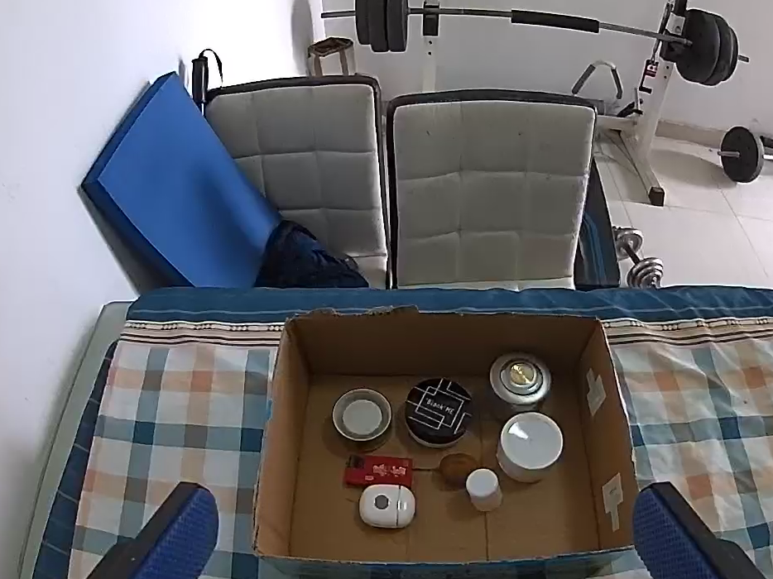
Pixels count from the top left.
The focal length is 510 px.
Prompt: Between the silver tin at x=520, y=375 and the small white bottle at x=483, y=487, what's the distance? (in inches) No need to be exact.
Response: 5 in

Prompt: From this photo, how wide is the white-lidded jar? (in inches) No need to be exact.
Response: 3 in

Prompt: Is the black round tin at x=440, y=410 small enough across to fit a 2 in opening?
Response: Nope

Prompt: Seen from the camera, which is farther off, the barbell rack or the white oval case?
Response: The barbell rack

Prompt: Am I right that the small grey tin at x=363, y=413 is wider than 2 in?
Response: Yep

